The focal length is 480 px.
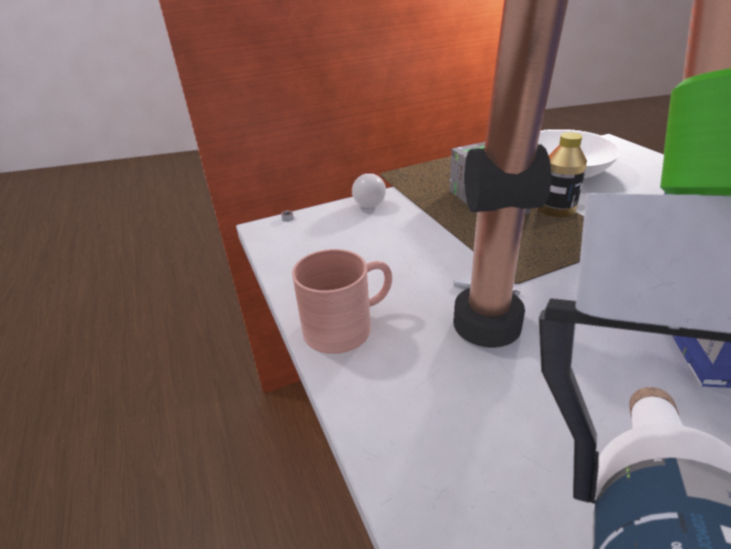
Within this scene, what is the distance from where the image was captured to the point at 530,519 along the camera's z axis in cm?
37.6

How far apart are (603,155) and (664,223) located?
784mm

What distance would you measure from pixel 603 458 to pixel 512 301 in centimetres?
29.2

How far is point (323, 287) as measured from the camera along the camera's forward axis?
577 mm

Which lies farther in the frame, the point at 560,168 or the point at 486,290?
the point at 560,168

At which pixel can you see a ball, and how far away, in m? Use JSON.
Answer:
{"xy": [368, 190], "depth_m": 0.774}

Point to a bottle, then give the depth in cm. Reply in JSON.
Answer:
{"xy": [566, 177], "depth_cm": 70.9}

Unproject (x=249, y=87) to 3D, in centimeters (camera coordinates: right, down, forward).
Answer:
(-24.4, -39.5, 101.2)

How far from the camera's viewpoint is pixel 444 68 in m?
1.170

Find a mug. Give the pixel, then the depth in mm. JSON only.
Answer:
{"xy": [336, 309], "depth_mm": 500}

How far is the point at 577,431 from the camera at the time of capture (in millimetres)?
228

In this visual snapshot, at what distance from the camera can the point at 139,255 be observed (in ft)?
7.228

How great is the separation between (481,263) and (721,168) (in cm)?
31.6

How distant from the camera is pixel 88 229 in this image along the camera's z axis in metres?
2.439

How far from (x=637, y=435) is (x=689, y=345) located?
0.313 m

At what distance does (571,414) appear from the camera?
228 millimetres

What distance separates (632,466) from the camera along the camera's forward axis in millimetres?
225

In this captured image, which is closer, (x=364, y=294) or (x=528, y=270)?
(x=364, y=294)

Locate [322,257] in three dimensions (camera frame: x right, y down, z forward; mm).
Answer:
(-50, -20, 553)

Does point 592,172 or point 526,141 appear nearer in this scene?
point 526,141
